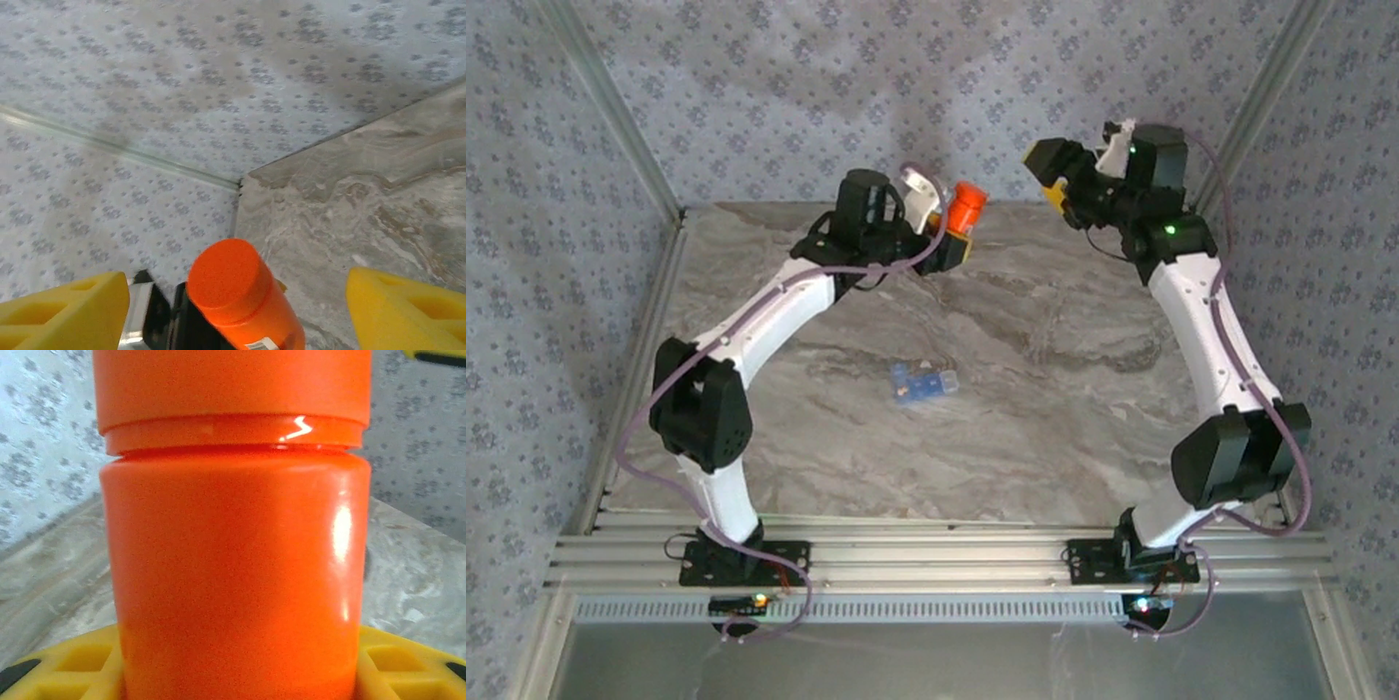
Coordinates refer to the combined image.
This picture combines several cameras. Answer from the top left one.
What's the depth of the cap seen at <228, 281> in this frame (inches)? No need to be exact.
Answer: 7 in.
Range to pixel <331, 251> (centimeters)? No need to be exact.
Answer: 54 cm.
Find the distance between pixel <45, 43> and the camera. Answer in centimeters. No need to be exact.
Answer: 48 cm.
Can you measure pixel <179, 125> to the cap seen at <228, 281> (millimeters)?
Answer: 559 mm.
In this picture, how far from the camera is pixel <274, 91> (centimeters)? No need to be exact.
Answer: 51 cm.
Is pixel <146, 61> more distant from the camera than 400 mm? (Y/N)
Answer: Y.
